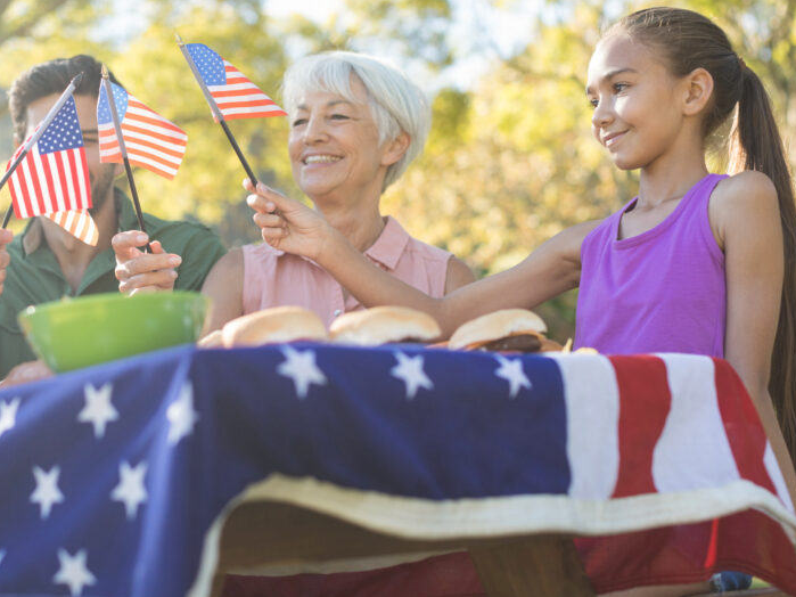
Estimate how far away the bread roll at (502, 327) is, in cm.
177.0
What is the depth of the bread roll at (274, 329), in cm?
163.4
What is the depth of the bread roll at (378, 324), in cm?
166.6
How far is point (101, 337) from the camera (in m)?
1.520
